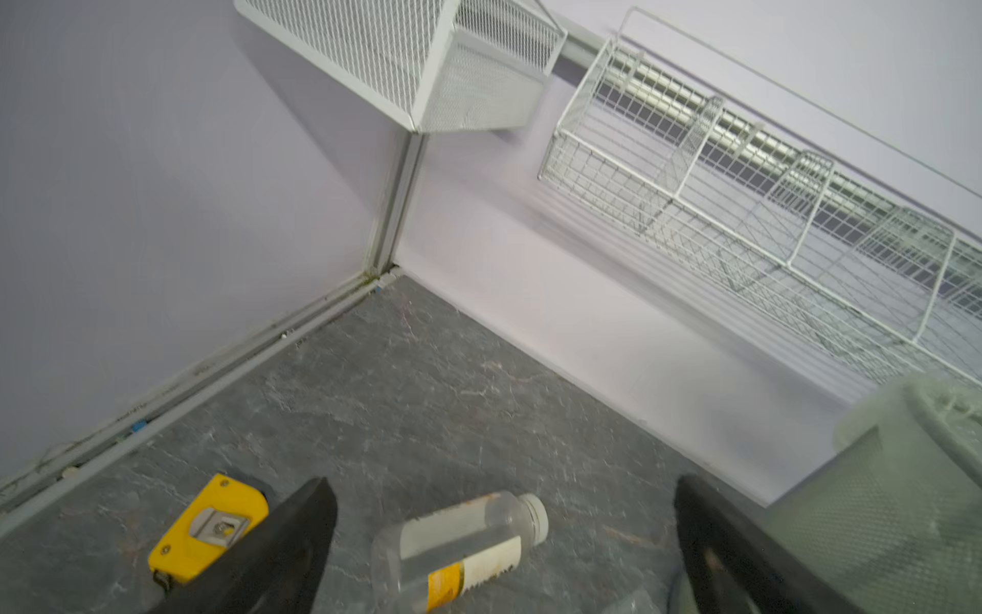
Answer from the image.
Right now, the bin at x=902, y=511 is twenty-eight centimetres from the gripper tips.
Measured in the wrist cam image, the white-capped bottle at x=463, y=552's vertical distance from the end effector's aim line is nineteen centimetres down.
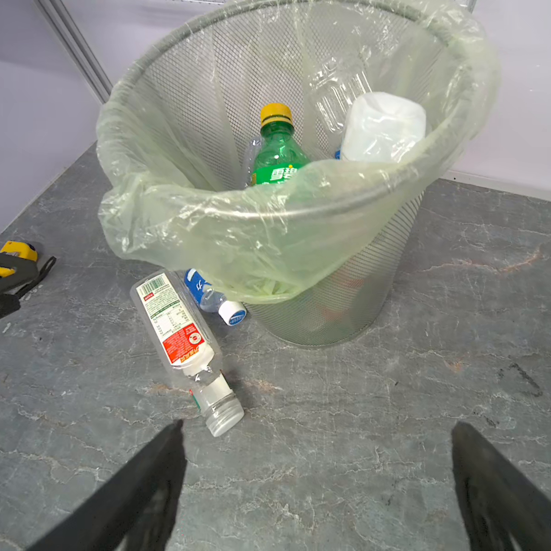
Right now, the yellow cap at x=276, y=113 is twenty-seven centimetres from the gripper tips.
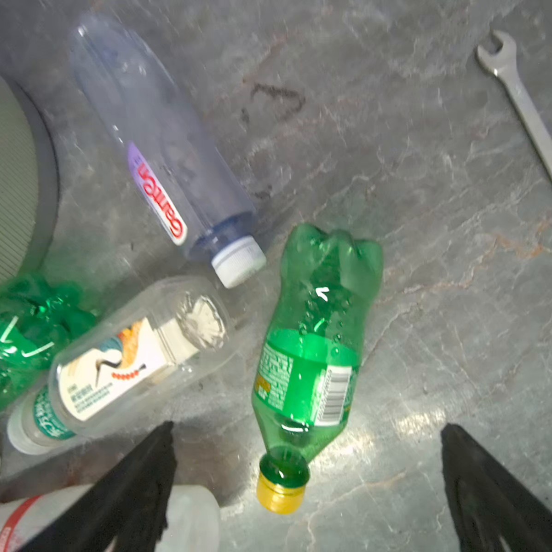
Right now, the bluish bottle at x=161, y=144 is eighteen centimetres from the gripper tips.
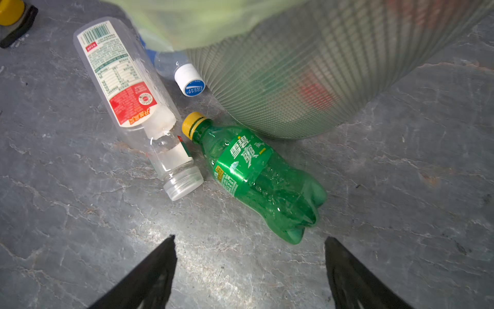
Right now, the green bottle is seven centimetres from the gripper tips.
